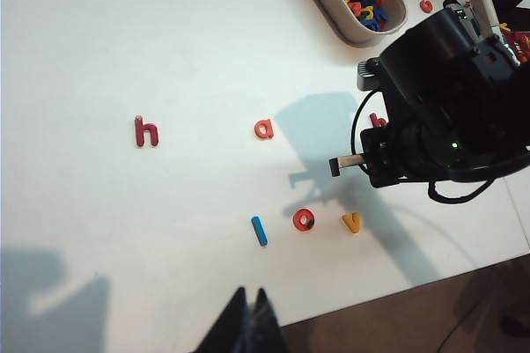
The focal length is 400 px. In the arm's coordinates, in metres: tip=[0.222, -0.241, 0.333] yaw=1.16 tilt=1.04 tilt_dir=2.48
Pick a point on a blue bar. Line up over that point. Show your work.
Blue bar: pixel (255, 220)
Spot straight below the gripper: (135, 335)
Error right in the picture ≈ 0.099 m
Error up in the picture ≈ 0.112 m
Picture right, in the arm's axes = (cos(yaw), sin(yaw)) = (cos(1.16), sin(1.16)) = (0.399, 0.917)
Picture up, in the arm's axes = (-sin(yaw), cos(yaw)) = (-0.917, 0.399)
Move = error right * picture right + error up * picture up = 0.099 * (0.399, 0.917) + 0.112 * (-0.917, 0.399) = (-0.063, 0.135) m
Goal = tip + move = (0.222, -0.241) + (-0.063, 0.135) = (0.159, -0.106) m
Distance to move = sqrt((-0.063)^2 + 0.135^2) = 0.149 m
Already lined up (within 0.02 m)? 0.149 >= 0.02, so no
